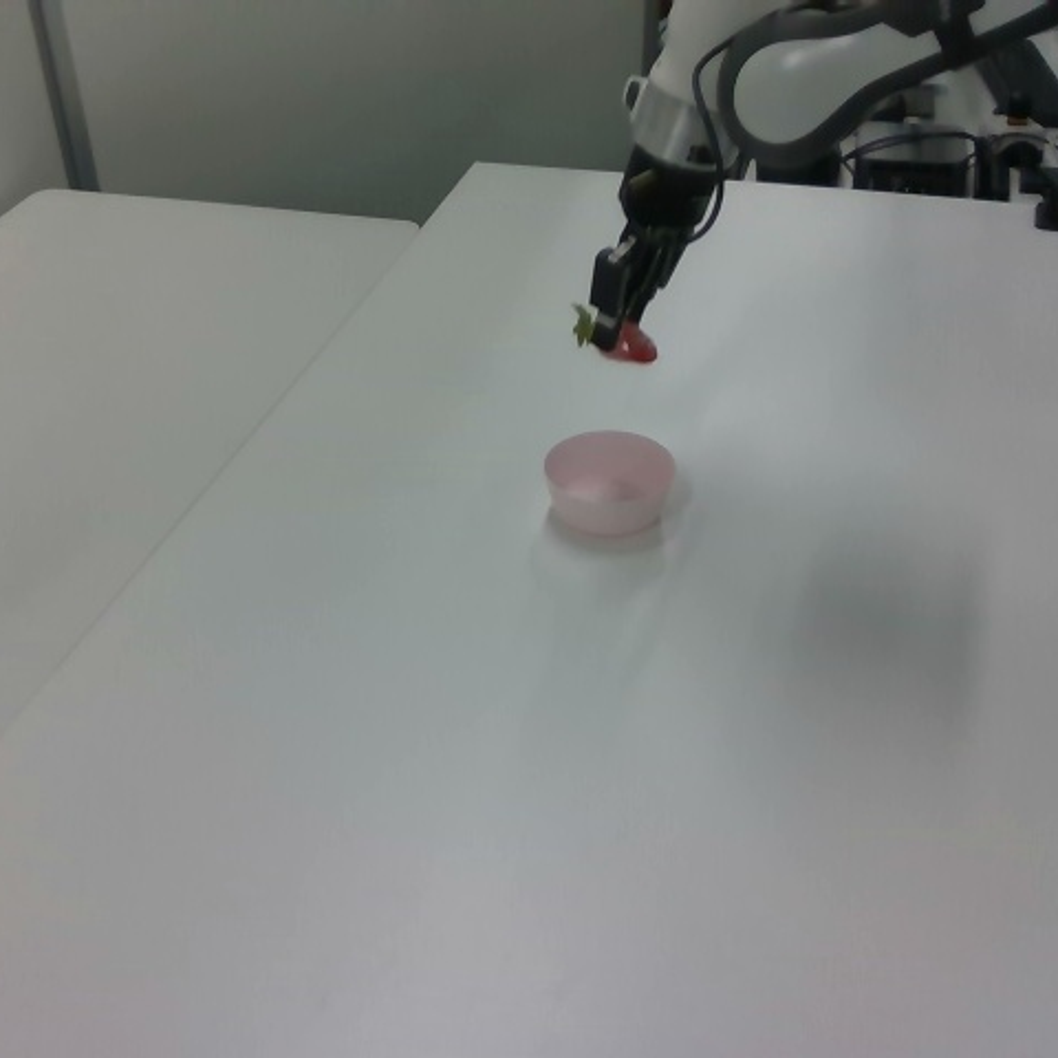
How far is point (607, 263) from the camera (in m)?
1.102
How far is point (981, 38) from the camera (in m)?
0.854
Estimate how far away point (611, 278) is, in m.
1.109
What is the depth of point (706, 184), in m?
1.080
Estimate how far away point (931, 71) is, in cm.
87.4
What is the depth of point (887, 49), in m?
0.876
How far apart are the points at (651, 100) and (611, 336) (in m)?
0.206
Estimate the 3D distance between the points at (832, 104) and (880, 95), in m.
0.031
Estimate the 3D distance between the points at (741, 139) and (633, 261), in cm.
18.4
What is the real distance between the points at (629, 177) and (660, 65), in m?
0.092
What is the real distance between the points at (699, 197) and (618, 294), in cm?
10.0
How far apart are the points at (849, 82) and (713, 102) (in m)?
0.151
